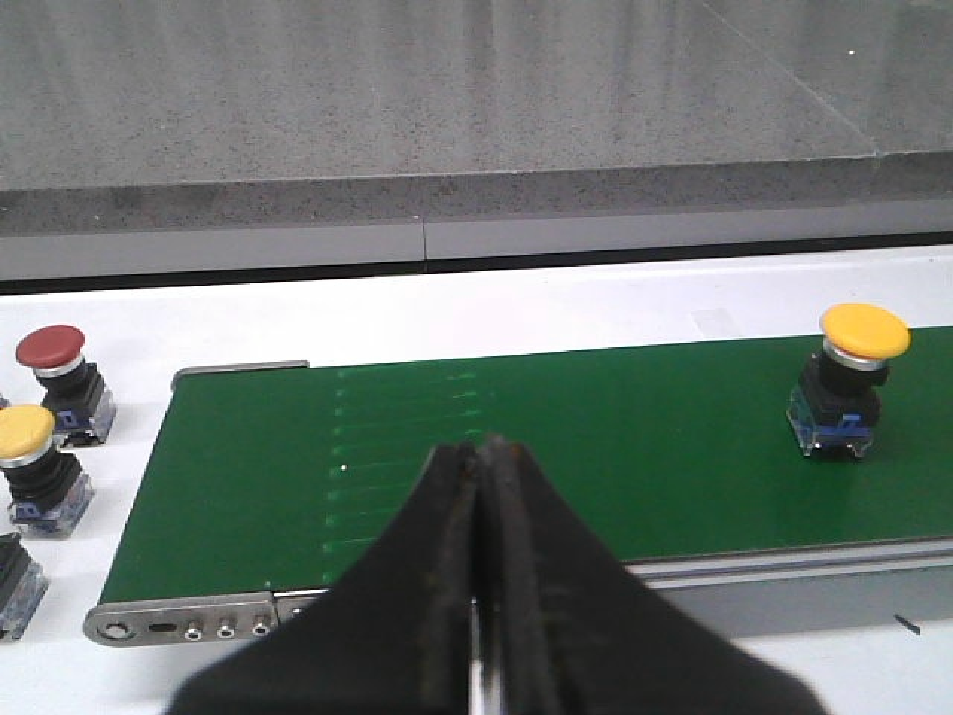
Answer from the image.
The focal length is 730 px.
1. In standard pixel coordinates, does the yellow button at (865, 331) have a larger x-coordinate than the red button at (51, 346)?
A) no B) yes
B
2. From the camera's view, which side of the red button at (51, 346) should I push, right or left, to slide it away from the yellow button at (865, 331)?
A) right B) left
A
